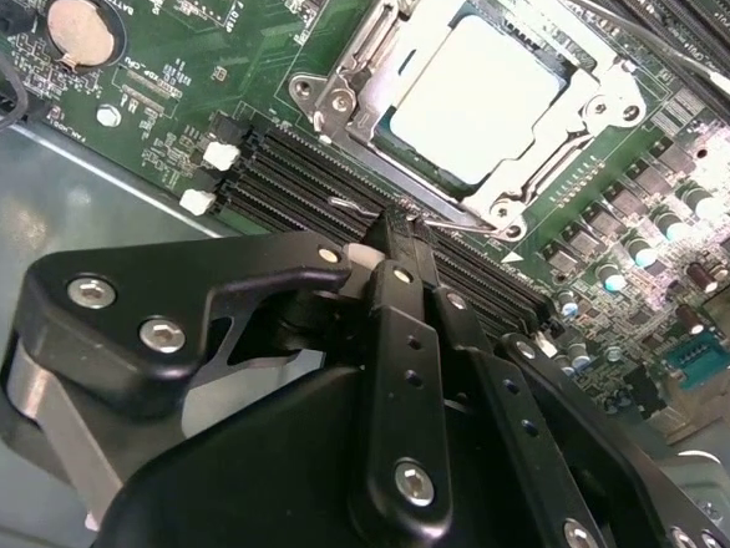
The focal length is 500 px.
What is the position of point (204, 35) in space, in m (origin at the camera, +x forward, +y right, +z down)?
(0.155, -0.051, -0.076)

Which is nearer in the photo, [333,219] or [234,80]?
[234,80]

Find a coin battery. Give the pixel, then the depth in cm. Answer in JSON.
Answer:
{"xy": [79, 28], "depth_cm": 14.9}

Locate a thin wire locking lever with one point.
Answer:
[353, 204]

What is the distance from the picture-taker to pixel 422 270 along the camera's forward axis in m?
0.131

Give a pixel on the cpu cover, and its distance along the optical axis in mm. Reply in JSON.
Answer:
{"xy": [369, 47], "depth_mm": 150}

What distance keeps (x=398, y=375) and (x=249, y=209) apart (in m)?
0.124

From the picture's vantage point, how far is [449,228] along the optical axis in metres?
0.191

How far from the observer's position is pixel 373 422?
0.070 metres

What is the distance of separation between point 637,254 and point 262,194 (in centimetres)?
14.2

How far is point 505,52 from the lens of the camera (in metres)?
0.147

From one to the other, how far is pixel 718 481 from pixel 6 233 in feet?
0.934

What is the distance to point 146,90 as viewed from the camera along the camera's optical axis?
0.166m

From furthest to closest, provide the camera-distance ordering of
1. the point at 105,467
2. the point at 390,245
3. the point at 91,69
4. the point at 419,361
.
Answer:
the point at 91,69 → the point at 390,245 → the point at 419,361 → the point at 105,467

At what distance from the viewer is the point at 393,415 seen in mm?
72

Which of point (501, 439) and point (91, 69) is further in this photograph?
point (91, 69)

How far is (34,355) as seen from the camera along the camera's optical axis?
0.068 metres

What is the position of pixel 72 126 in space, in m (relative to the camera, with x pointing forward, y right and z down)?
(0.174, -0.104, -0.053)

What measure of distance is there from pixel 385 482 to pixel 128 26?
0.524 feet

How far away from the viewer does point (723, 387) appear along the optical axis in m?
0.208
